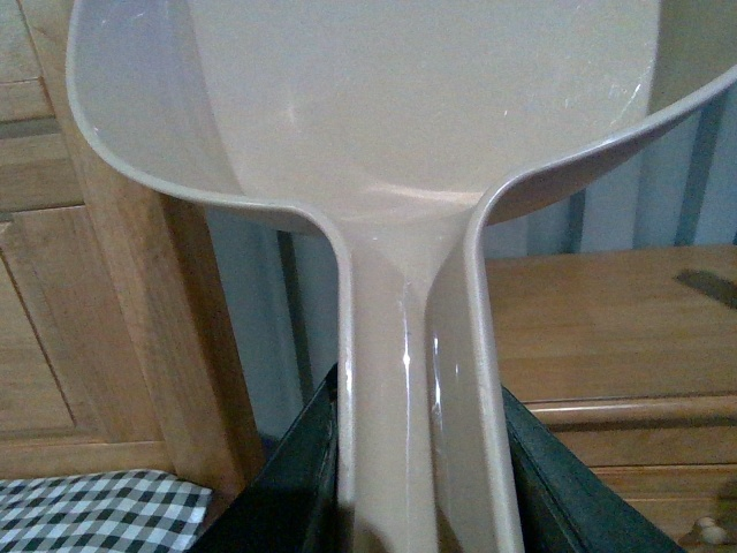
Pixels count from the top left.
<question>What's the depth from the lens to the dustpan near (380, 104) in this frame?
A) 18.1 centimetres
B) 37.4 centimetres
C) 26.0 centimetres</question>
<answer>A)</answer>
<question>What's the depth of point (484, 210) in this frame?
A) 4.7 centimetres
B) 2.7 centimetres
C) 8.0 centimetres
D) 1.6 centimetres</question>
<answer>C)</answer>
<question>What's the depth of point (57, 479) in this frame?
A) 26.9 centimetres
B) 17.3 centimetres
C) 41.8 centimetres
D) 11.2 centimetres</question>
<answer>C)</answer>
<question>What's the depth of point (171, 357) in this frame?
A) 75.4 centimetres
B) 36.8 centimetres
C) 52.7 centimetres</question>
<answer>B)</answer>
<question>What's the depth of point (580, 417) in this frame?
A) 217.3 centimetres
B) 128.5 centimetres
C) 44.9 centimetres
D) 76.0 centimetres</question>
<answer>C)</answer>
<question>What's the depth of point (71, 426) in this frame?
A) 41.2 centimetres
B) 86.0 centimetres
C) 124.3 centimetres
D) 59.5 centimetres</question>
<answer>A)</answer>
